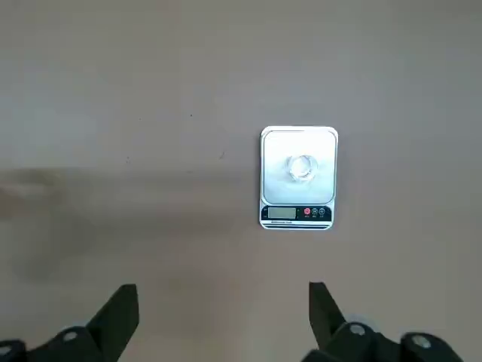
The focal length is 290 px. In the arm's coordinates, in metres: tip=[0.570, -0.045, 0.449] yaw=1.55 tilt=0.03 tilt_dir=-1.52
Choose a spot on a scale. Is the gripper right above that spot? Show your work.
Scale: pixel (298, 154)
Going straight down, the gripper lands at: (245, 183)
Gap right in the image: about 0.101 m
Gap up in the image: about 0.057 m
Image right, in the arm's axes = (cos(yaw), sin(yaw)) = (cos(1.55), sin(1.55)) = (0.021, 1.000)
Image up, in the arm's axes = (-sin(yaw), cos(yaw)) = (-1.000, 0.021)
Move = gap right * image right + gap up * image up = 0.101 * (0.021, 1.000) + 0.057 * (-1.000, 0.021) = (-0.055, 0.102) m
Target = tip + move = (0.570, -0.045) + (-0.055, 0.102) = (0.515, 0.057) m
Distance to move = sqrt((-0.055)^2 + 0.102^2) = 0.116 m
Lined up (within 0.02 m)? 0.116 >= 0.02, so no
